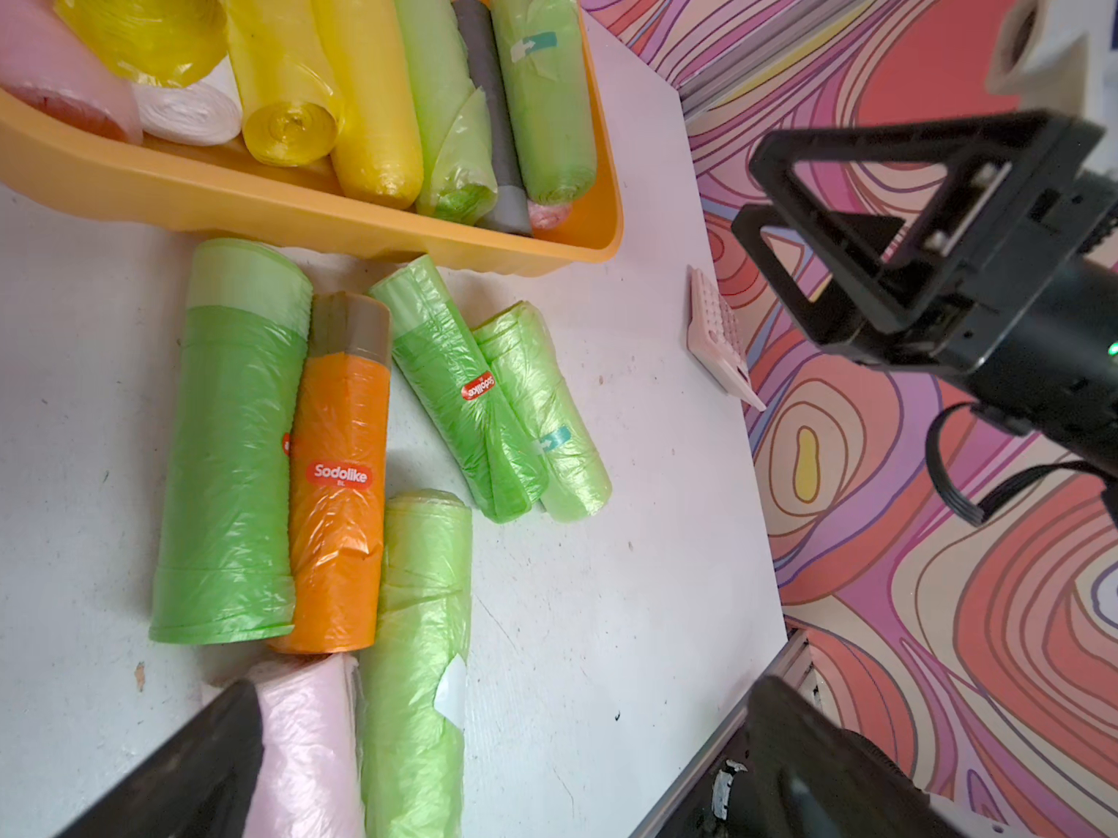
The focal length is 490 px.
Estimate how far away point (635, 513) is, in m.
0.432
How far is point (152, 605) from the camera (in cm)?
17.5
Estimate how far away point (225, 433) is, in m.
0.186
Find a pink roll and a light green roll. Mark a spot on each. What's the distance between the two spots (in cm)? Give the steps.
Pink roll: at (11, 38), depth ≈ 15.0 cm
Light green roll: at (514, 339), depth ≈ 29.4 cm
Offset across the image ≈ 17.0 cm
Depth offset = 29.4 − 15.0 = 14.4 cm
Distance = √(offset across the image² + depth offset²) = √(17.0² + 14.4²) = 22.3 cm
